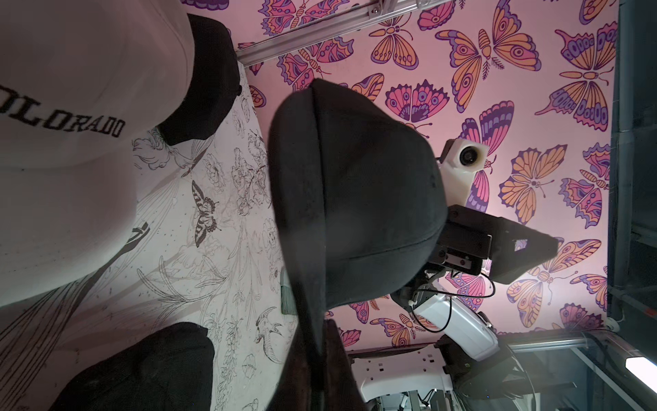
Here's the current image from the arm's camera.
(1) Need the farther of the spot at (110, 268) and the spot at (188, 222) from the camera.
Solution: The spot at (188, 222)
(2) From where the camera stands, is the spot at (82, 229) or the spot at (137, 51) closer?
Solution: The spot at (137, 51)
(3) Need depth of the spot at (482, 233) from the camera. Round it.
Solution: ~0.27 metres
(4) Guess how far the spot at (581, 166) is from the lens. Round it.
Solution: ~0.65 metres
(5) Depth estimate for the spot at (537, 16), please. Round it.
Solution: ~0.57 metres
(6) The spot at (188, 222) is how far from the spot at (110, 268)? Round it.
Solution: ~0.11 metres
